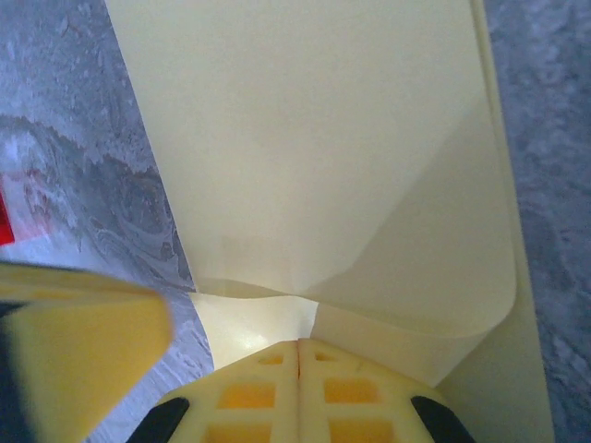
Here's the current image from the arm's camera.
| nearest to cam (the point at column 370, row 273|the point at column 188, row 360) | The point at column 370, row 273 |
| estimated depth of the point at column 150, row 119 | 12 centimeters |
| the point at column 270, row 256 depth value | 9 centimeters |
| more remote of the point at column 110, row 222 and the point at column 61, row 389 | The point at column 110, row 222 |
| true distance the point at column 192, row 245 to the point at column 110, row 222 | 7 centimeters |
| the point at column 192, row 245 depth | 12 centimeters |
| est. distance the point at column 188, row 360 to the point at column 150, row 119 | 9 centimeters |
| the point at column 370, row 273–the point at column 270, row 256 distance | 3 centimeters |
